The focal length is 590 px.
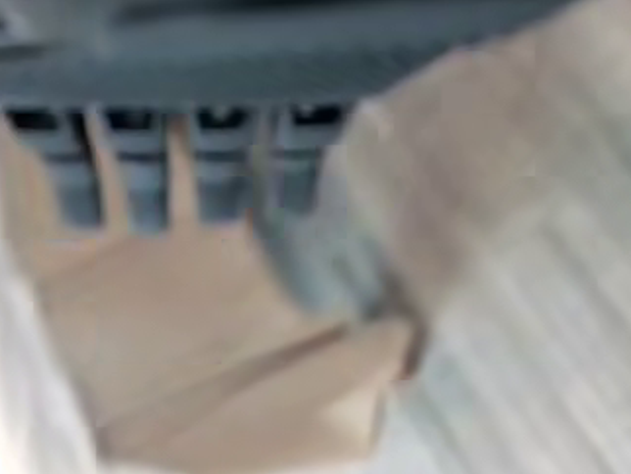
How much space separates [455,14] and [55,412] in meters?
0.655

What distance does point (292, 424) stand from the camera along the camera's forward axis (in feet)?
2.365

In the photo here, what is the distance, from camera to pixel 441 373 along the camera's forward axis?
0.908 m

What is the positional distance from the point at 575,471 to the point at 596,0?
0.550m

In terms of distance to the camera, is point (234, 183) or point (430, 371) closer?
point (234, 183)

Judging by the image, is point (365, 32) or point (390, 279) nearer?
point (365, 32)

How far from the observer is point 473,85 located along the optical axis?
76.1cm

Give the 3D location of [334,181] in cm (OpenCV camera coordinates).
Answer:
(2.8, -9.5, 101.3)

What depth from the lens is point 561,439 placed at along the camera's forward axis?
0.801 metres

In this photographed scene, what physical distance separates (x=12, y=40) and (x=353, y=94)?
0.148 feet

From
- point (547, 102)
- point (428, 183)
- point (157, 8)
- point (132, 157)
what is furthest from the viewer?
point (428, 183)

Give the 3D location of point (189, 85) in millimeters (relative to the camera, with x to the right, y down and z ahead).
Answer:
(-16, -20, 74)

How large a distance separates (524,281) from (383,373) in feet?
0.681

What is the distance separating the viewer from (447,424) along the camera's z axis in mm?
938

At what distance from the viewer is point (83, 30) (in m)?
0.059

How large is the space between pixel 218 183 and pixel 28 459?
548 mm

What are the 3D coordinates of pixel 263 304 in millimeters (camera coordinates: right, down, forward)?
(-71, 89, 780)

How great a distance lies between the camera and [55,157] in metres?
0.141

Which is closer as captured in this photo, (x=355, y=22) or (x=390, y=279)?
(x=355, y=22)

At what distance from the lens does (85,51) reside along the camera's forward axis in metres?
0.067

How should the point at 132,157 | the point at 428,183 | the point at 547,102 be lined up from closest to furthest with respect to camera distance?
the point at 132,157
the point at 547,102
the point at 428,183

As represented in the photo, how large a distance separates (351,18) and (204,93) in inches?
0.91

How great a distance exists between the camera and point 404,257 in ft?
3.078
